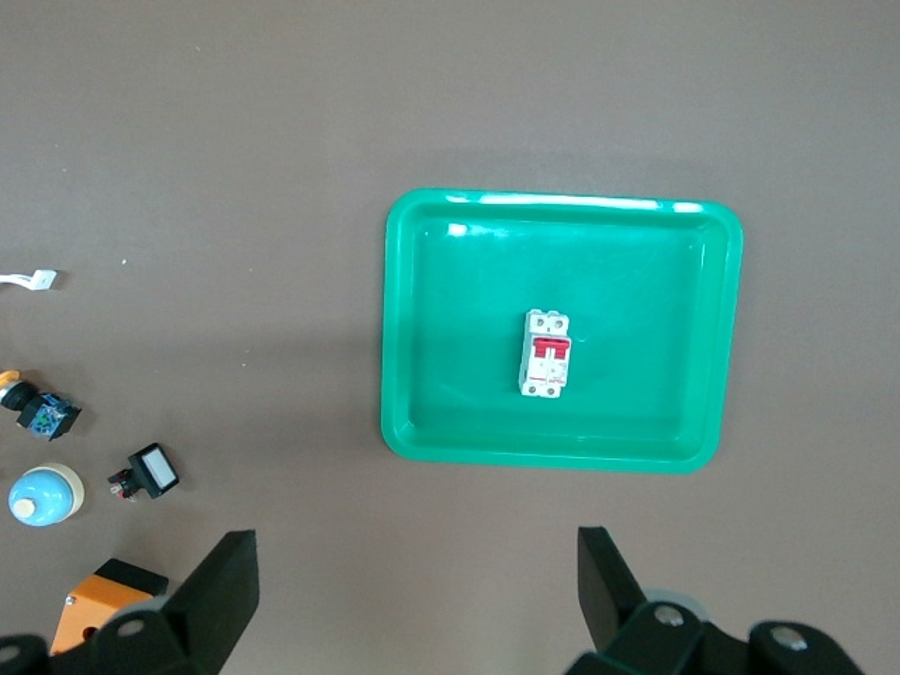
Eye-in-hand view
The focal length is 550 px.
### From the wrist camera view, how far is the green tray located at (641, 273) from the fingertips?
approx. 17.1 in

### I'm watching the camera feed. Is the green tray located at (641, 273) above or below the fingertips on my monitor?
above

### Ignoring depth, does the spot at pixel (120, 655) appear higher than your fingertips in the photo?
no

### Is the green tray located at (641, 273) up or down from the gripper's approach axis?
up

